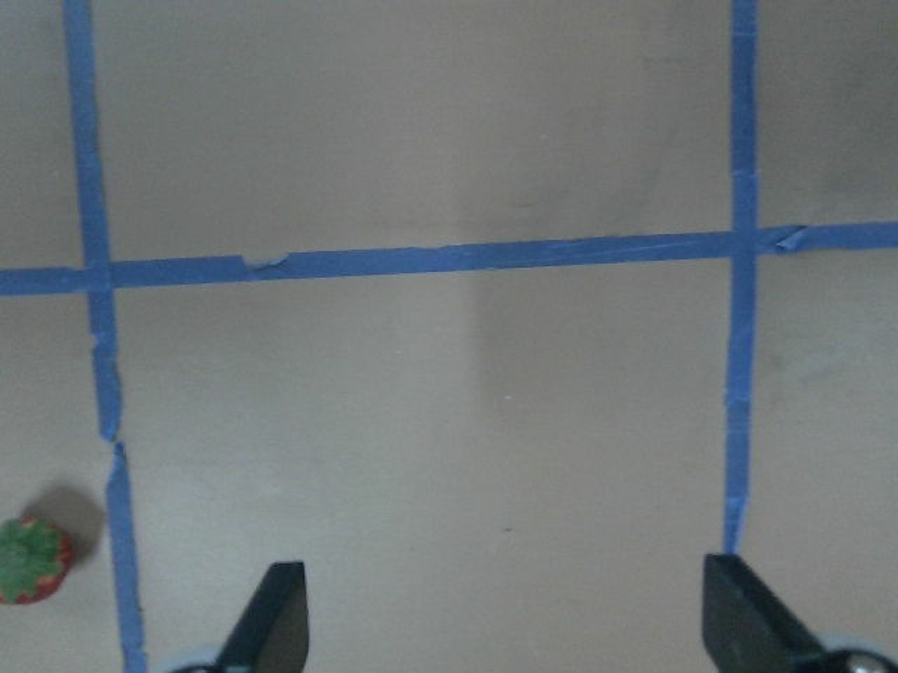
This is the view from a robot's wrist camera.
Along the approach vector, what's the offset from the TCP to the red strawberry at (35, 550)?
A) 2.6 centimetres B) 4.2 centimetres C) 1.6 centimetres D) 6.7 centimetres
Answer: D
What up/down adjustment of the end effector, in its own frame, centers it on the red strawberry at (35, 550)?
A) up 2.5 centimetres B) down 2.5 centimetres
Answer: B
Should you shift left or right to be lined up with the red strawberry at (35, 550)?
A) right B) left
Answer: B
